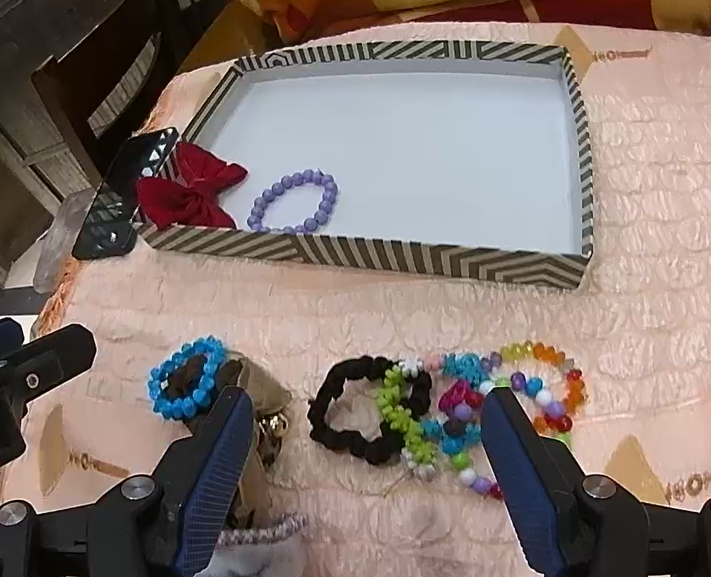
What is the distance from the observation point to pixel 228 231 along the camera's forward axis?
293 mm

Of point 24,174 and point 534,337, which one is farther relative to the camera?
point 24,174

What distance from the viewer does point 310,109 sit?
0.400 metres

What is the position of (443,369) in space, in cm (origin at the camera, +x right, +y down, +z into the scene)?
(4.9, 4.6, 25.0)

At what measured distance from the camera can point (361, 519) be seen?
218mm

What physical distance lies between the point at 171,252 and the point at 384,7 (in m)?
0.325

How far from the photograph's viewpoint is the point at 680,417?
20.2 cm

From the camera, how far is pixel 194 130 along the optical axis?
382 millimetres

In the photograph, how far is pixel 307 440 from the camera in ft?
0.813

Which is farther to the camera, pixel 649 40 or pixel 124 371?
pixel 649 40

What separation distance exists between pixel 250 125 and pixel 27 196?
195.3cm

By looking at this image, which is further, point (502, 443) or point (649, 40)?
point (649, 40)

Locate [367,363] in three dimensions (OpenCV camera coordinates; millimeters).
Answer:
(7, 41, 247)

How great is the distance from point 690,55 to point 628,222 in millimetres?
248

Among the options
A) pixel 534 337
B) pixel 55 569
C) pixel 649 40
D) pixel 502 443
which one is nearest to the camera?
pixel 55 569

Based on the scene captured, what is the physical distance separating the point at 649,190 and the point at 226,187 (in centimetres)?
33.5

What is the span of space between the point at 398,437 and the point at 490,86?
1.006 ft

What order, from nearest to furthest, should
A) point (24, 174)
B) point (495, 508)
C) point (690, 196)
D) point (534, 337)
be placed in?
point (495, 508) → point (534, 337) → point (690, 196) → point (24, 174)

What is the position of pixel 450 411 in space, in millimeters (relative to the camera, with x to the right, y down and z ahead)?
(50, 65, 233)

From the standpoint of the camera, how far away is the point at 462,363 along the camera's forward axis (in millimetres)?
243

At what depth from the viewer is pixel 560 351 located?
23.6 centimetres

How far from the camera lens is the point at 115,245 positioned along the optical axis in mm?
362

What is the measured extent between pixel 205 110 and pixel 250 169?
8.7cm
